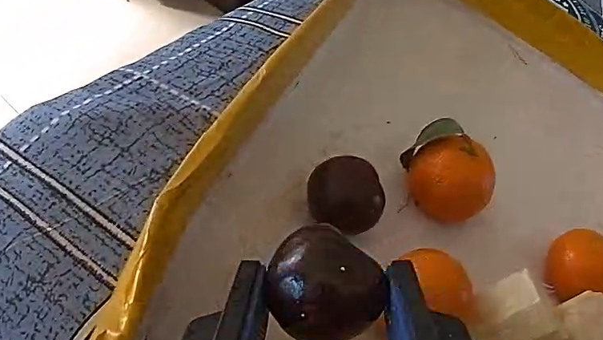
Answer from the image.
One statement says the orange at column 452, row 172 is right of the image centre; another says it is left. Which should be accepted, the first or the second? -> the first
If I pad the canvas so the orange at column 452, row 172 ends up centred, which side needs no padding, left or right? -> left
